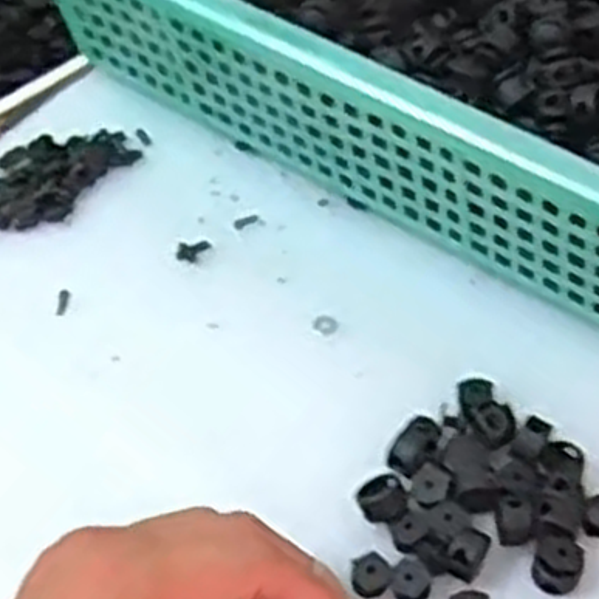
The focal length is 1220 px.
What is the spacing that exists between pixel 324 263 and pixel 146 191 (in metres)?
0.087

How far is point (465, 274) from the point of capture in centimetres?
49.5

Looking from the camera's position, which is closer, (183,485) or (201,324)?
(183,485)

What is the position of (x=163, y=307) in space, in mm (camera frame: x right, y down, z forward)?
(-54, 3, 493)

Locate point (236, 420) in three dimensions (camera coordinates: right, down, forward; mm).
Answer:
(-23, 45, 458)

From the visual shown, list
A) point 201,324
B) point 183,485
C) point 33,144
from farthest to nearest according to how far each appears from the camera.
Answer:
point 33,144 → point 201,324 → point 183,485

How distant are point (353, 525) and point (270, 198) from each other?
0.559 feet

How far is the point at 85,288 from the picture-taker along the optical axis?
1.644 ft

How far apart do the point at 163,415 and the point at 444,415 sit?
10.6 cm

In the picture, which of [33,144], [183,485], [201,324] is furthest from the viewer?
[33,144]

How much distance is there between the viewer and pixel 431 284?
1.617 ft

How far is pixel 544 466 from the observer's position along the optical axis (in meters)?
0.421

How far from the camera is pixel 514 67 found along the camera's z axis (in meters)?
0.473

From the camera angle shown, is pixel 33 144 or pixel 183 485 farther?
pixel 33 144

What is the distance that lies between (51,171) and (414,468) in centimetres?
21.9

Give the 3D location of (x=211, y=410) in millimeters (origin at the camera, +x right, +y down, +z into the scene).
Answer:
(-33, 42, 462)

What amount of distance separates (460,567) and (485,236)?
0.433 feet

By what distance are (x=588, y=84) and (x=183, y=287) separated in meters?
0.179

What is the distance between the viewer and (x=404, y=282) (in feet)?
1.626

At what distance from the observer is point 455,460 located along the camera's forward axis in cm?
42.6

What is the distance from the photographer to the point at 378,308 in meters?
0.489

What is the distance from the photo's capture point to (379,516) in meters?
0.414
